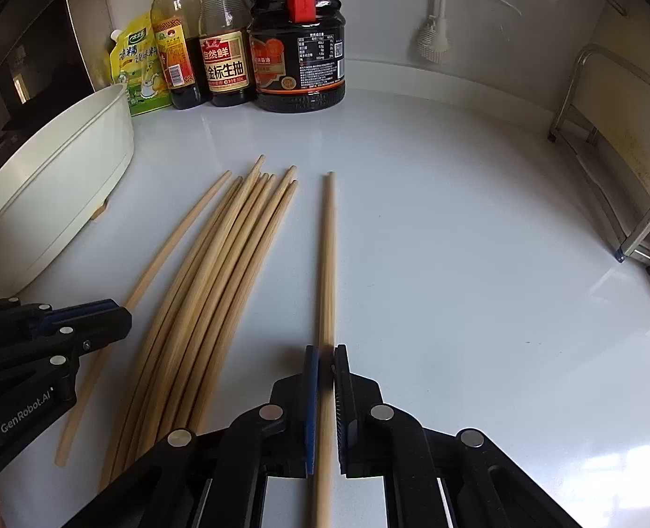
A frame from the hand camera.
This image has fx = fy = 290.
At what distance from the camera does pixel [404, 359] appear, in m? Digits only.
0.126
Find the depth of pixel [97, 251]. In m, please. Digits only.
0.174
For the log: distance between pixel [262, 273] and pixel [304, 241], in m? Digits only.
0.032
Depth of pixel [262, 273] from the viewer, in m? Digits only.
0.156
